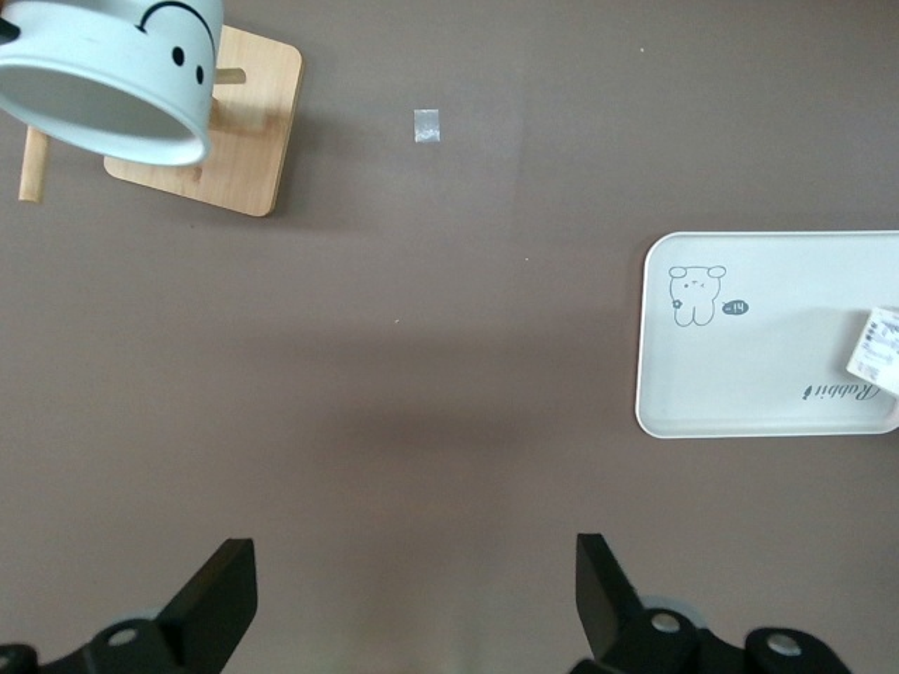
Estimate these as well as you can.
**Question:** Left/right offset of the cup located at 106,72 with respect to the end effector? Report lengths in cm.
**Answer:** left: 14.1

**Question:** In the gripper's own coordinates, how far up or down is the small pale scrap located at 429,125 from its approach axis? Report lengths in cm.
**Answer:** up: 23.9

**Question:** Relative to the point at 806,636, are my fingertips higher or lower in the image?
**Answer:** higher

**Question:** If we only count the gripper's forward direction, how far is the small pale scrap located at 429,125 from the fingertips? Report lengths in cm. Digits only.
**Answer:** 37.9

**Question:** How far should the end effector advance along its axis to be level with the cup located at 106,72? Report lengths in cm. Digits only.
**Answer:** 8.6

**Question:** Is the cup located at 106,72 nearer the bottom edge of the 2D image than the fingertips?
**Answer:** no

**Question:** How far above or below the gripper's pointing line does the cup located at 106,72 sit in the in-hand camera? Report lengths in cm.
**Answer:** up: 17.3

